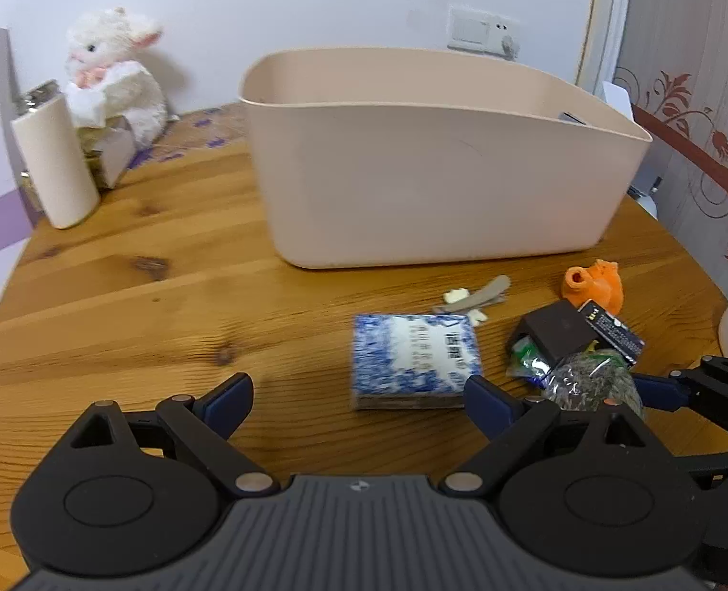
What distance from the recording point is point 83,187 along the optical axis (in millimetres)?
276

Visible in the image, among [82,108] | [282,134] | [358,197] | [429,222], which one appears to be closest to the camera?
[282,134]

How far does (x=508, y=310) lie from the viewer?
226 mm

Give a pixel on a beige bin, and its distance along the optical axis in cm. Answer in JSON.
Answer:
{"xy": [431, 171], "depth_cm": 18.0}

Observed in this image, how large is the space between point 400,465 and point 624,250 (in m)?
0.301

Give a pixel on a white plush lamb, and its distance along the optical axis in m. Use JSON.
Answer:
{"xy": [113, 71], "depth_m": 0.307}

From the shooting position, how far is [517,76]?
312 mm

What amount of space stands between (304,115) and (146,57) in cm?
50.3

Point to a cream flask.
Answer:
(56, 164)

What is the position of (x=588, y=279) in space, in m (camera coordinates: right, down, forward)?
(0.155, -0.011, 0.212)

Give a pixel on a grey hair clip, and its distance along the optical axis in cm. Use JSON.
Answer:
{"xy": [477, 300], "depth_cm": 21.7}

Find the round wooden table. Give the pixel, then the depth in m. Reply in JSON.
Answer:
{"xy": [144, 315], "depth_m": 0.212}

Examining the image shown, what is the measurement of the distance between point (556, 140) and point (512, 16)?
62.8 centimetres

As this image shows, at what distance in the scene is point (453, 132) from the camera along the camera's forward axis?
161mm

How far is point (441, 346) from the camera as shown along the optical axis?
0.584 ft

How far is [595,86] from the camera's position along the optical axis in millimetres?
658

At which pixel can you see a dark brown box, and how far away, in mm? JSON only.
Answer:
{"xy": [553, 337], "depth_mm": 173}

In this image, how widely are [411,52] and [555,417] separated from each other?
346 mm

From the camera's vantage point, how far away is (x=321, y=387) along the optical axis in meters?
0.185

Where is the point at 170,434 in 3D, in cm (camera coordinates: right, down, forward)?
(-4.9, 3.6, 7.7)

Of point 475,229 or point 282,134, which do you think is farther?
point 475,229

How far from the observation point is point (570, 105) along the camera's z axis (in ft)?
0.918

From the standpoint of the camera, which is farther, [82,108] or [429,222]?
[82,108]
